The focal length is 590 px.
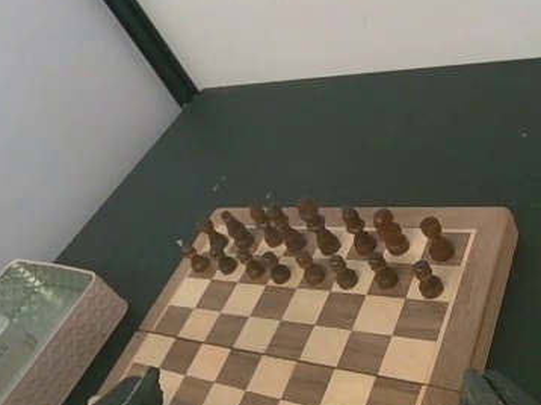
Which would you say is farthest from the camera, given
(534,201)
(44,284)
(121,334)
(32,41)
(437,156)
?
(32,41)

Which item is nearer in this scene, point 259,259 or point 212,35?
point 259,259

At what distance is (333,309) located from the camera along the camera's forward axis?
0.421 meters

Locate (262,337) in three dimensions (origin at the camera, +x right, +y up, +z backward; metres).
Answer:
(-0.006, -0.099, -0.435)

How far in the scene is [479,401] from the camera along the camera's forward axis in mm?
84

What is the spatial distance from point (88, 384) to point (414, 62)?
1.569ft

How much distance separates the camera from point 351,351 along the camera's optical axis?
0.387m

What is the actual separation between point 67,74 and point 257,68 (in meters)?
0.258

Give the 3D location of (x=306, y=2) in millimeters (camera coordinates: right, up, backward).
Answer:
(42, 234, -688)

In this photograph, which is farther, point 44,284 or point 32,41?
point 32,41

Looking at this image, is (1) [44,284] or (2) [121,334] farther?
(1) [44,284]

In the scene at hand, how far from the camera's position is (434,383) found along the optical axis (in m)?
0.341

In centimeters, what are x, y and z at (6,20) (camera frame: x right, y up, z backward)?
(-32.9, 22.8, -74.7)

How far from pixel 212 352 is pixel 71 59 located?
52.8cm

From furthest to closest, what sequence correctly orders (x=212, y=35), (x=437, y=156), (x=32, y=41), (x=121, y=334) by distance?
1. (x=212, y=35)
2. (x=32, y=41)
3. (x=121, y=334)
4. (x=437, y=156)

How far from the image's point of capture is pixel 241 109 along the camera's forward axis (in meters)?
0.780

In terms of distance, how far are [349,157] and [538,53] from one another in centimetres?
21.5

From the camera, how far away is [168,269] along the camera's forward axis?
601 millimetres

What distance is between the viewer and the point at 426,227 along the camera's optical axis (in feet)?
1.280

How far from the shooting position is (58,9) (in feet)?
2.609

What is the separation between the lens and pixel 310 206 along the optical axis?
0.439m

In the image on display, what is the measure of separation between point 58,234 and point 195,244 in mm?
329

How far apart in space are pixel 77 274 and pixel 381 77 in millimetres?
387
